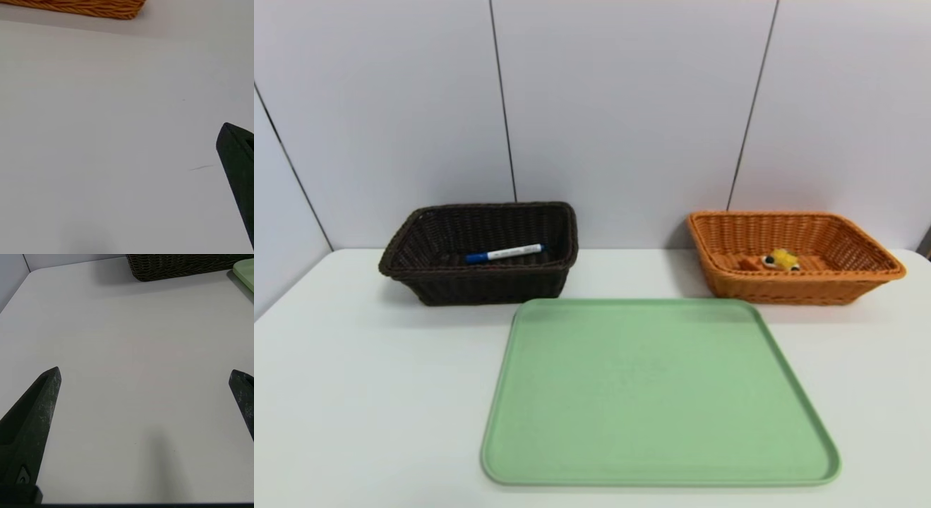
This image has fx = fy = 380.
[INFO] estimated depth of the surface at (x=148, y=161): 11.1 inches
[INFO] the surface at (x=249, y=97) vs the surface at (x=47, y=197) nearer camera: The surface at (x=47, y=197)
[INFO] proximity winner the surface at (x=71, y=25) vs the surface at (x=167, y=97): The surface at (x=167, y=97)
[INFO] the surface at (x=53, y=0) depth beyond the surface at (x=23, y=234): 9.3 inches
